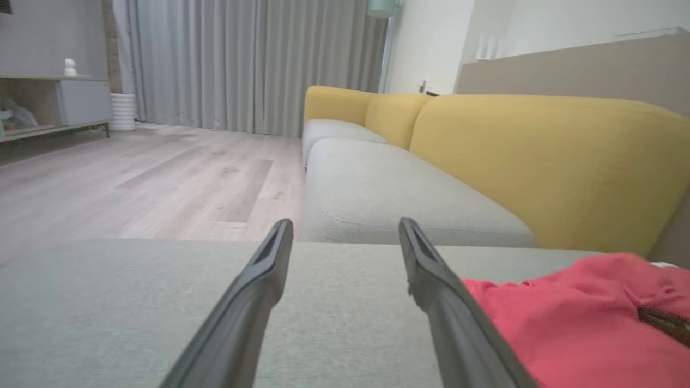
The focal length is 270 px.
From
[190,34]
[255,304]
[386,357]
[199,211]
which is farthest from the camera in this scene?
[190,34]

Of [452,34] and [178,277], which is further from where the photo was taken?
[452,34]

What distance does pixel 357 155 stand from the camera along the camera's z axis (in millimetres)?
1096

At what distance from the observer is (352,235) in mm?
560

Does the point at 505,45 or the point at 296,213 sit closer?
the point at 296,213

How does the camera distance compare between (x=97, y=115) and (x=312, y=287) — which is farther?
(x=97, y=115)

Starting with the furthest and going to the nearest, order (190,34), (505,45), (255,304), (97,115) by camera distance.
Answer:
1. (190,34)
2. (97,115)
3. (505,45)
4. (255,304)

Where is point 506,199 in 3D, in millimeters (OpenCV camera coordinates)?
(511, 18, 841)

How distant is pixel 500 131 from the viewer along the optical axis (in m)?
0.915

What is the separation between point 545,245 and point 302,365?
762mm

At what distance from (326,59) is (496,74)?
7.891 feet

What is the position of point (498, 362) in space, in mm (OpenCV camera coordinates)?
(33, 37, 55)

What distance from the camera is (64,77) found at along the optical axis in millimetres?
1746

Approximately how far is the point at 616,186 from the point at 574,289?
23.34 inches

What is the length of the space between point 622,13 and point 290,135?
311.9cm

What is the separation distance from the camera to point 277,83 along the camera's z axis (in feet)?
10.924

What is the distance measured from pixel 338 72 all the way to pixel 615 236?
3.314 m

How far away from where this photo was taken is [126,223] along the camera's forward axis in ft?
3.436

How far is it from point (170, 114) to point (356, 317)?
12.522ft

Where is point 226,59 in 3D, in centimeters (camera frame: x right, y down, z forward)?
(-139.1, -158.5, 315.0)

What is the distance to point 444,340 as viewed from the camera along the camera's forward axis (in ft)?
0.209

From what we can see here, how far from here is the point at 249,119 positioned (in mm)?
3400

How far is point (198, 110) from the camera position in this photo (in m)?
3.263
